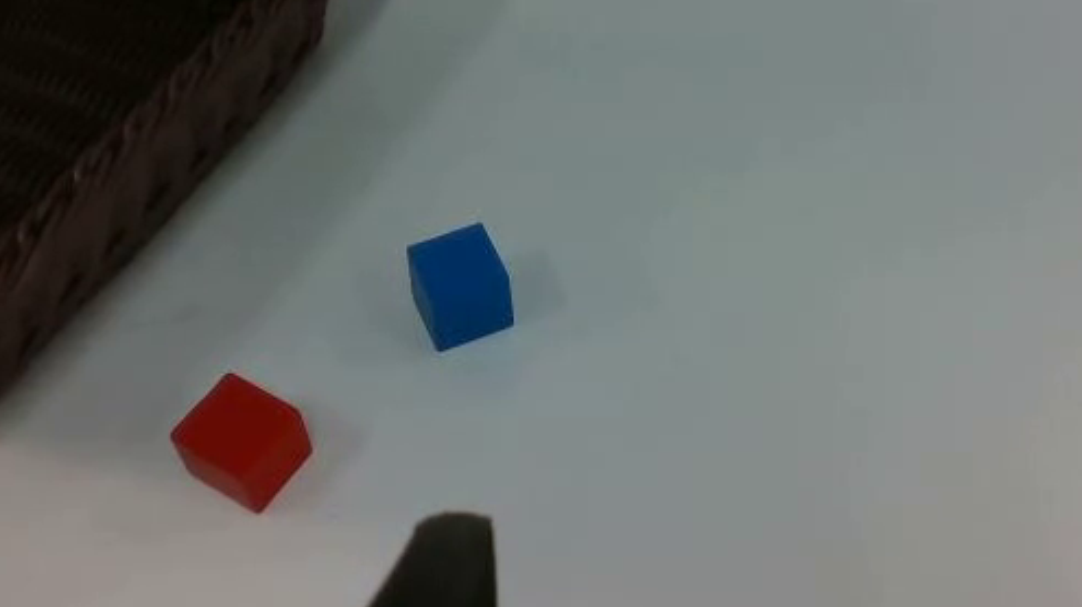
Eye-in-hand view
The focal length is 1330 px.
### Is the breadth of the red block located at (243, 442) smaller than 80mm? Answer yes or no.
Yes.

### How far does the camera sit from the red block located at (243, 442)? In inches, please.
That's 16.6in.

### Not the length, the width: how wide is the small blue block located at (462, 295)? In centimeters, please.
Around 3.5cm, I'd say.

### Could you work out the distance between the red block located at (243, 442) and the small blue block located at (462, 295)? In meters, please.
0.087m

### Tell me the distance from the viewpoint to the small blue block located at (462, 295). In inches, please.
The small blue block located at (462, 295) sits about 18.0in away.

